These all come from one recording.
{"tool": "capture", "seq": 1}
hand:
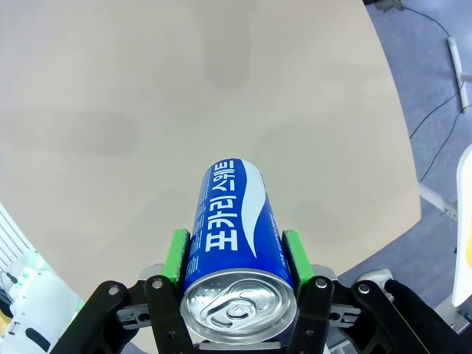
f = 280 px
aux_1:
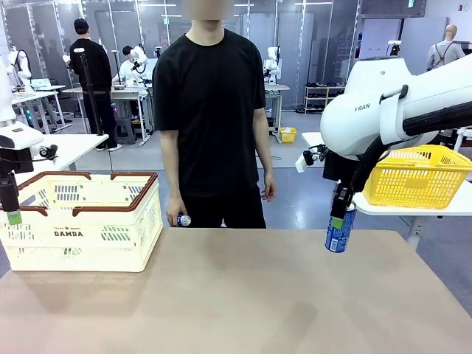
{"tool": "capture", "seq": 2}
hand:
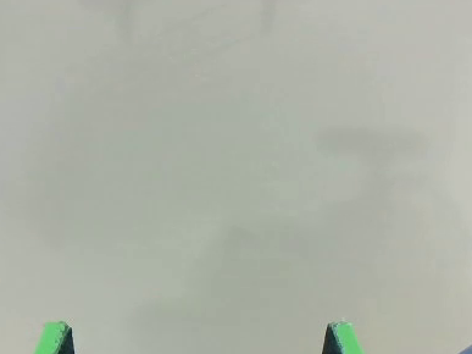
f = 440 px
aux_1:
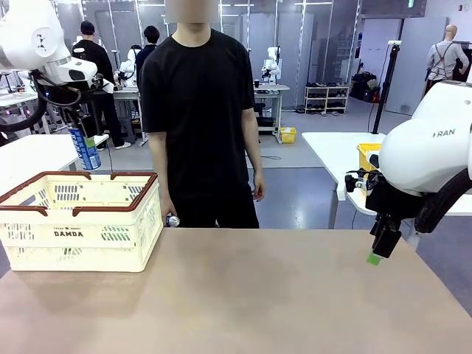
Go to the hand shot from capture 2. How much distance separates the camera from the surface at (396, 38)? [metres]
0.335m
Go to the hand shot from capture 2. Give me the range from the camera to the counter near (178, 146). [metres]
0.309m
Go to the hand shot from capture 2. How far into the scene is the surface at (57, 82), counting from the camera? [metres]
0.285m
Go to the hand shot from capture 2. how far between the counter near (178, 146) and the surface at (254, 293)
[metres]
0.128m
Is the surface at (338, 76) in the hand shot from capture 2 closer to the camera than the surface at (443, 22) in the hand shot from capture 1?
yes
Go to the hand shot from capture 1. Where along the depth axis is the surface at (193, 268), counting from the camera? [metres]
0.106m
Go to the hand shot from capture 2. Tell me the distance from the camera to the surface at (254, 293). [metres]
0.336m
